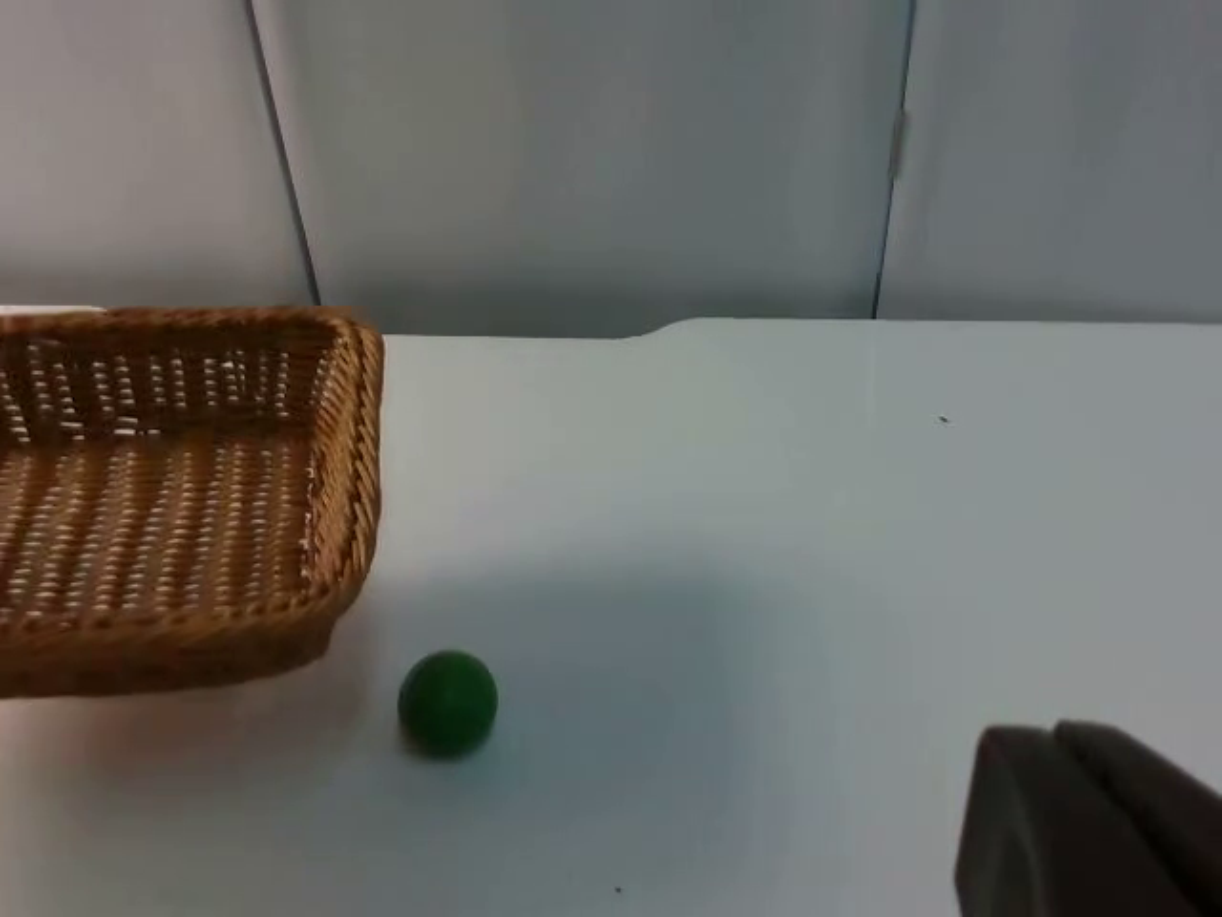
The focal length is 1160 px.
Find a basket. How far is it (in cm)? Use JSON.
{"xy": [188, 453], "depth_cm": 60.7}
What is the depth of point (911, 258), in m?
0.799
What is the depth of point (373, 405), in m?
0.540
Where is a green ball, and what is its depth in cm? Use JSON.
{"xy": [447, 696], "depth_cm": 50.1}
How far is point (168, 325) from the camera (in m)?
0.578
